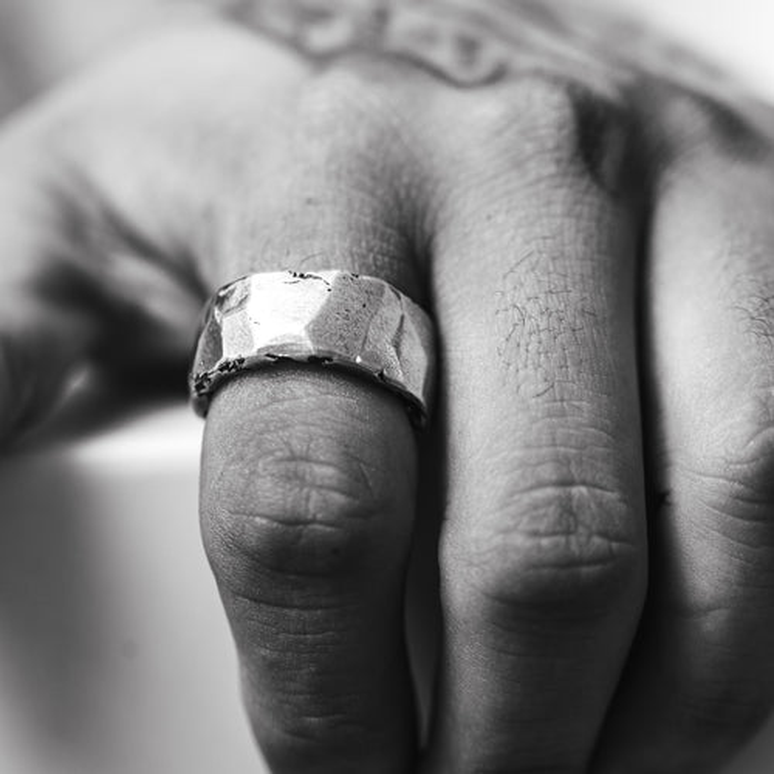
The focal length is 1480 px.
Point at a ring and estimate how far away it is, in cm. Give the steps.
Pixel: (316, 333)
Edge pixels: (202, 327), (434, 342)
Size in the image = sqrt((434 - 202)^2 + (342 - 327)^2) = 232 px
Physical size ≈ 2.3 cm
Depth = focal length * physical size / size in the image = 1480 * 2.3 / 232 = 14.7 cm
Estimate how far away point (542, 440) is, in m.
0.141
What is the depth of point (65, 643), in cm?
16.5
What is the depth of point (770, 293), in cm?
15.4
